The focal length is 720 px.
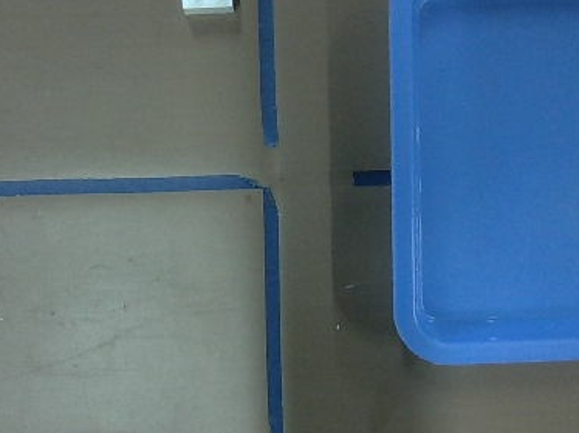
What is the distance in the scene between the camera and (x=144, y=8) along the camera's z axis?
0.47m

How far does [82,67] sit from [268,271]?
18.4cm

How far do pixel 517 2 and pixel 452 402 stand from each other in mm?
277

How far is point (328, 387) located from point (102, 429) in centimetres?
16.1

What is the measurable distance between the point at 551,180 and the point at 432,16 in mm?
138

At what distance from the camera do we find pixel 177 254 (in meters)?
0.49

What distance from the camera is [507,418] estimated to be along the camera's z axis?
51.1 cm

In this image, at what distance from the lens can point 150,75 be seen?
47.7 cm

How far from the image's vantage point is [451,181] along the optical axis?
49.3 cm

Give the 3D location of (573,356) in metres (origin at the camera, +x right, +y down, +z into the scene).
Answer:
(0.187, 0.093, 0.477)

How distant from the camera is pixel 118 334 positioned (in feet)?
1.61

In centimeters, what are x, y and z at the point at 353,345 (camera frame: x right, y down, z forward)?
(4.5, 9.0, 50.0)

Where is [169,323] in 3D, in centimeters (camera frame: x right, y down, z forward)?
(-8.3, 7.4, 49.2)

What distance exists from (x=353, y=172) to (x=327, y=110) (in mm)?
45

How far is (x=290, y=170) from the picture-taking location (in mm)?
487

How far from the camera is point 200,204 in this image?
0.49 m

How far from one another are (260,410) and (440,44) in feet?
0.92

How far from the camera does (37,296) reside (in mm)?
485
